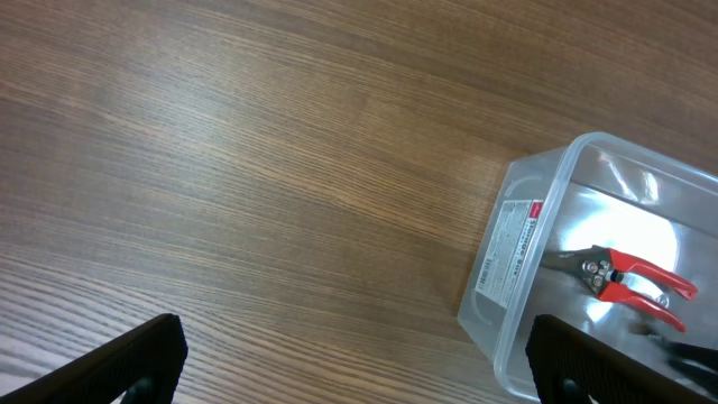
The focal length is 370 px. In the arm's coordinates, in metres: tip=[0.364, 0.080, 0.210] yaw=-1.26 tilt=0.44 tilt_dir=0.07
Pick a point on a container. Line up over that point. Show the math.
Container: pixel (599, 192)
Going straight down, the gripper lands at: (329, 234)
Offset right in the image ≈ 0.260 m
Offset up in the image ≈ 0.038 m
Image right, in the arm's axes = (cos(yaw), sin(yaw)) = (cos(-1.26), sin(-1.26)) = (0.306, -0.952)
Image up, in the arm's axes = (-sin(yaw), cos(yaw)) = (0.952, 0.306)
Move = offset right · image right + offset up · image up = 0.260 · (0.306, -0.952) + 0.038 · (0.952, 0.306) = (0.116, -0.236) m
New position = tip + move = (0.364, 0.080) + (0.116, -0.236) = (0.480, -0.156) m
Length of the move = √(0.116² + (-0.236)²) = 0.263 m
Already lined up (within 0.02 m)? 0.263 ≥ 0.02, so no
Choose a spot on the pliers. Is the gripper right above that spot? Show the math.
Pliers: pixel (597, 264)
Going straight down, the gripper lands at: (329, 234)
Offset right in the image ≈ 0.251 m
Offset up in the image ≈ -0.029 m
Image right, in the arm's axes = (cos(yaw), sin(yaw)) = (cos(-1.26), sin(-1.26)) = (0.306, -0.952)
Image up, in the arm's axes = (-sin(yaw), cos(yaw)) = (0.952, 0.306)
Move = offset right · image right + offset up · image up = 0.251 · (0.306, -0.952) + (-0.029) · (0.952, 0.306) = (0.049, -0.248) m
New position = tip + move = (0.364, 0.080) + (0.049, -0.248) = (0.413, -0.168) m
Length of the move = √(0.049² + (-0.248)²) = 0.253 m
Lined up (within 0.02 m)? 0.253 ≥ 0.02, so no
